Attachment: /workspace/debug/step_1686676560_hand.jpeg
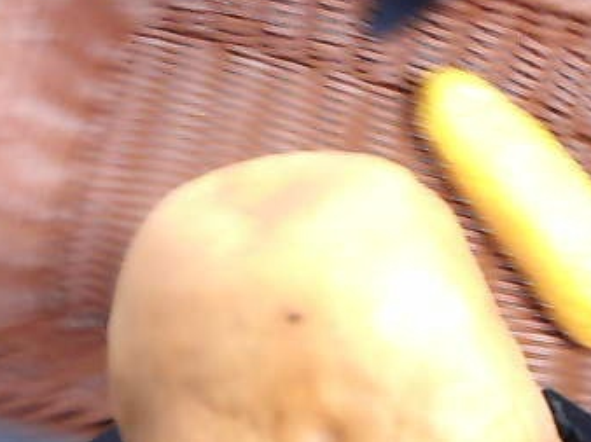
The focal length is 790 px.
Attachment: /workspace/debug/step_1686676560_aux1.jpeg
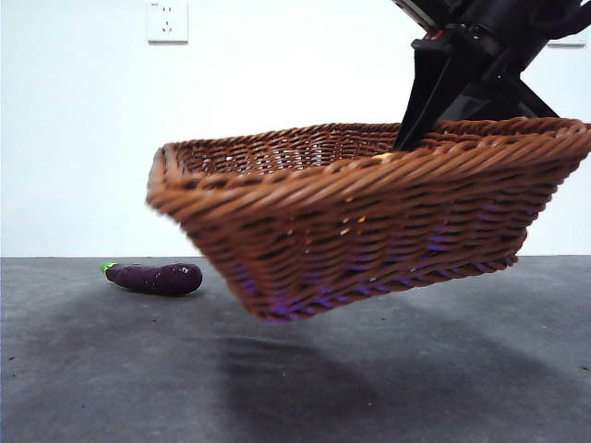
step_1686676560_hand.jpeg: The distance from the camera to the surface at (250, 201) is 99mm.
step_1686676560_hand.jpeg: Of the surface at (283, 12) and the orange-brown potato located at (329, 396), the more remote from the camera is the surface at (283, 12).
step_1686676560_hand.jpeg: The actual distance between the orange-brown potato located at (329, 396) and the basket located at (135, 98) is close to 304mm.
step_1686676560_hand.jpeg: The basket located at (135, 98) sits 368mm from the camera.
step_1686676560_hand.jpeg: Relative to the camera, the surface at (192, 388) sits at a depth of 89mm.
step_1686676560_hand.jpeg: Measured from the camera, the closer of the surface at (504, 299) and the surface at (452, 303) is the surface at (452, 303).
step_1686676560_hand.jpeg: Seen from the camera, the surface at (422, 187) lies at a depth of 104mm.
